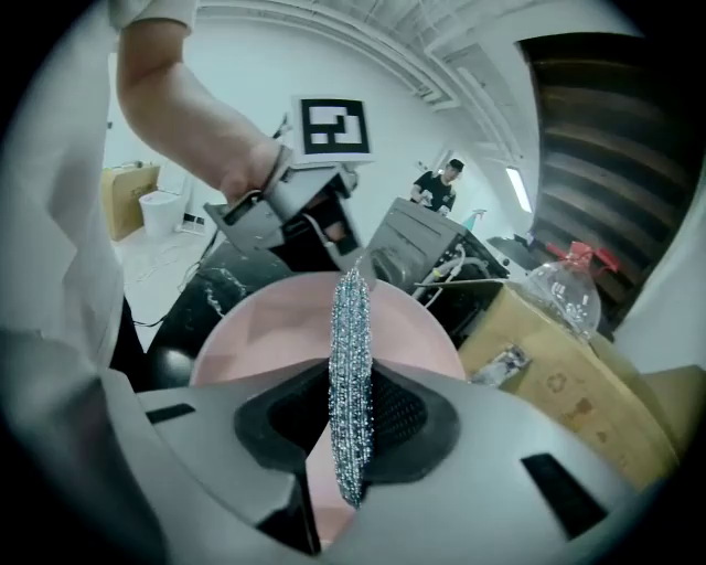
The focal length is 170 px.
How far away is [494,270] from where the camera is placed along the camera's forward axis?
69.6 centimetres

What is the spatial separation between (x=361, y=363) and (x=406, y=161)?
7.993 ft

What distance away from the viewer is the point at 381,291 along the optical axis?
19.2 cm

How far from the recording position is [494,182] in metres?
2.109

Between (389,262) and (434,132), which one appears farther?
(434,132)

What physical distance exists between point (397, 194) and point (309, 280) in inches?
91.44

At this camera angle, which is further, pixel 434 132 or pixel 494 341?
pixel 434 132

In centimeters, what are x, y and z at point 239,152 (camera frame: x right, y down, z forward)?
(-9.1, -10.1, 10.0)

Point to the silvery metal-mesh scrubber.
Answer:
(351, 354)

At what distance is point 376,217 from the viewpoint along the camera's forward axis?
2232 mm

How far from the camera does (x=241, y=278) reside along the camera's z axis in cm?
25.8

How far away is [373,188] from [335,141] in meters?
2.176

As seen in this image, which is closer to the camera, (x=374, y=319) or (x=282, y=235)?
(x=282, y=235)

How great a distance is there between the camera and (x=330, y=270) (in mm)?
179

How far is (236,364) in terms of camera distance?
0.131 meters

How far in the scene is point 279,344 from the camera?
0.532 feet

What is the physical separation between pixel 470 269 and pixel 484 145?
253.1 centimetres

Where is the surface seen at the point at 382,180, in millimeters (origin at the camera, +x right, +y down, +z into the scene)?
(366, -1253, 1943)
